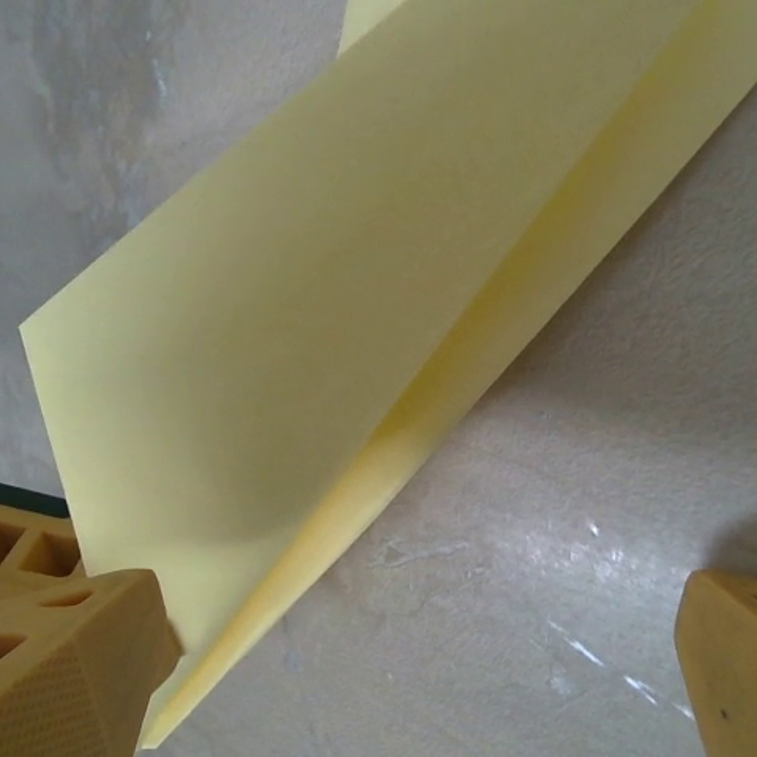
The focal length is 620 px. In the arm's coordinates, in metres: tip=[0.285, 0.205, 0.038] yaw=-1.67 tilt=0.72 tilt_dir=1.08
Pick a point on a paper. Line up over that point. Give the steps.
Paper: at (551, 145)
Where the gripper would land: (516, 534)
Gap right in the image ≈ 0.012 m
Gap up in the image ≈ 0.065 m
Image right, in the arm's axes = (cos(yaw), sin(yaw)) = (cos(-1.67), sin(-1.67)) = (-0.099, -0.995)
Image up, in the arm's axes = (-sin(yaw), cos(yaw)) = (0.995, -0.099)
Move = gap right * image right + gap up * image up = 0.012 * (-0.099, -0.995) + 0.065 * (0.995, -0.099) = (0.063, -0.018) m
New position = tip + move = (0.285, 0.205) + (0.063, -0.018) = (0.348, 0.187) m
Length of the move = sqrt(0.063^2 + (-0.018)^2) = 0.066 m
Lined up before moving (within 0.02 m)? 0.066 >= 0.02, so no
